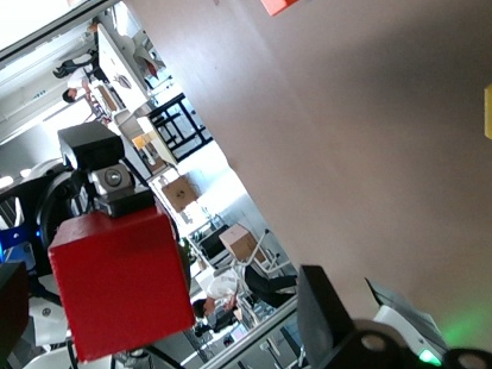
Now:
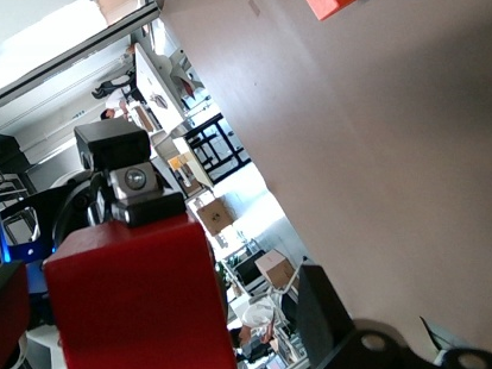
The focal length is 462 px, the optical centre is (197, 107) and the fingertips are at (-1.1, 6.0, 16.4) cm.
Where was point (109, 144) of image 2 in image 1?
[90, 148]
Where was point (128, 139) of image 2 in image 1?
[106, 144]
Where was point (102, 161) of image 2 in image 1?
[85, 162]
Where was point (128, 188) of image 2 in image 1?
[108, 185]
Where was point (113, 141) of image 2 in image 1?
[93, 145]
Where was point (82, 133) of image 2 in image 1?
[65, 138]
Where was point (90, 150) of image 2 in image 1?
[74, 153]
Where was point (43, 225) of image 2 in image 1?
[26, 212]
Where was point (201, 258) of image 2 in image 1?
[169, 243]
